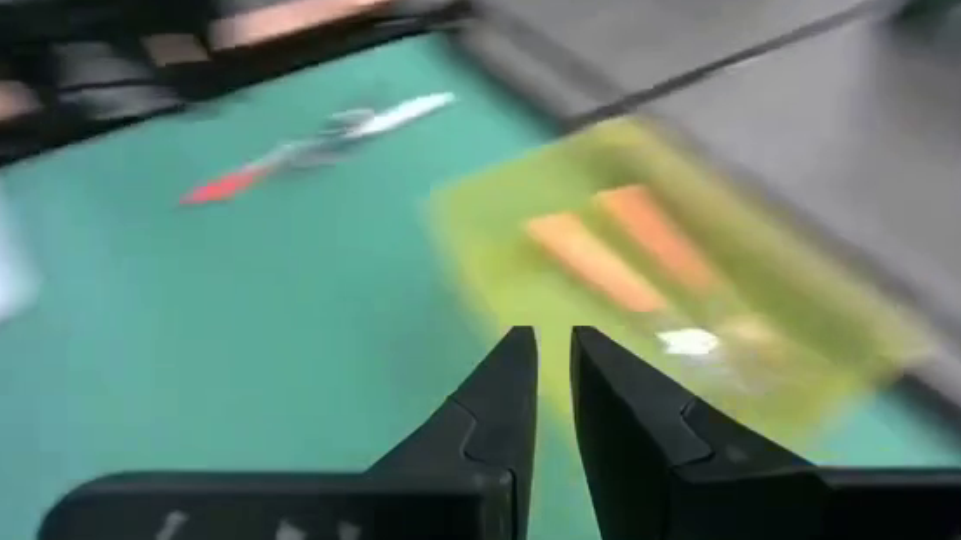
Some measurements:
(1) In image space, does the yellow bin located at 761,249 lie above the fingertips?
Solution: Yep.
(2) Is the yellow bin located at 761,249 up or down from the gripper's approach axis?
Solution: Down.
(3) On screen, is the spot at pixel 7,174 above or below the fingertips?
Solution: Above.
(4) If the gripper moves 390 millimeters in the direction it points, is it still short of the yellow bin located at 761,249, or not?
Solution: Nope.
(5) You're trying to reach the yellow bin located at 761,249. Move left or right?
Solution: Right.
